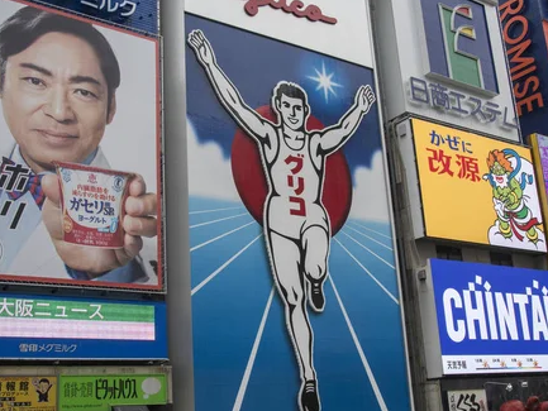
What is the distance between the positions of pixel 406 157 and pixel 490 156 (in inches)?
155

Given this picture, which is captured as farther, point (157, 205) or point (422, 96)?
point (422, 96)

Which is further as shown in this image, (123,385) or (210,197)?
(210,197)

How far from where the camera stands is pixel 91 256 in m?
17.7

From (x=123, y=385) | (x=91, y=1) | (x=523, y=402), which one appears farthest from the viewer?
(x=523, y=402)

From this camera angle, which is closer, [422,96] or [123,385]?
[123,385]

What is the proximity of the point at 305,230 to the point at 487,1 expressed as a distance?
48.5ft

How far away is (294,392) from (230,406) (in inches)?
75.5

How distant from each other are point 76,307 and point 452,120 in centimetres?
1553

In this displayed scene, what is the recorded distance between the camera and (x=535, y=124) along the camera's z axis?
1289 inches

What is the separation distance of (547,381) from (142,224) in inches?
566

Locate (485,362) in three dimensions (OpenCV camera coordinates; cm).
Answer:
(632, 470, 2372)

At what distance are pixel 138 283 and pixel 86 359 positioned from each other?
85.7 inches

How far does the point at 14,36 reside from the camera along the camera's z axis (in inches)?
724

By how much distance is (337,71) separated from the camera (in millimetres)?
24652

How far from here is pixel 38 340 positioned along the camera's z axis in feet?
53.6

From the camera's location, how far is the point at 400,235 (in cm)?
2456

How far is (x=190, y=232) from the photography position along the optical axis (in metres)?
19.5

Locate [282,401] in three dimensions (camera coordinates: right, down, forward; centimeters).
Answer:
(22, 481, 1951)

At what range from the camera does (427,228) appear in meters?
24.1

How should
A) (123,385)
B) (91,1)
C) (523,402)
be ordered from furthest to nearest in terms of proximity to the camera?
1. (523,402)
2. (91,1)
3. (123,385)

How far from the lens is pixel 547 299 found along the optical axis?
26593 mm

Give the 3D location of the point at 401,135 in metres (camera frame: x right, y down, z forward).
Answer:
(4.09, -2.22, 25.48)
